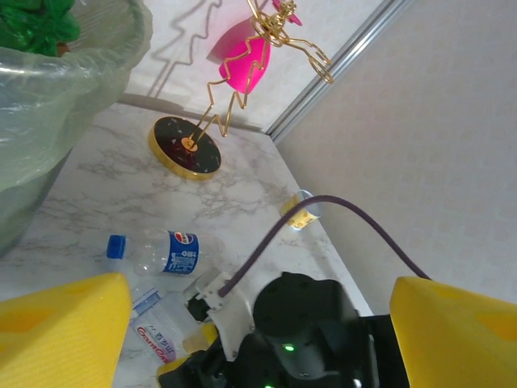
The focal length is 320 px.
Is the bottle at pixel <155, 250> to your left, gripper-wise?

yes

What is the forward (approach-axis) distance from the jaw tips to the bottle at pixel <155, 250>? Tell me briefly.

About 25 centimeters, forward only.

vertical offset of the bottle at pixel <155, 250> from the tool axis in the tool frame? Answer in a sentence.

Move 20 centimeters down.

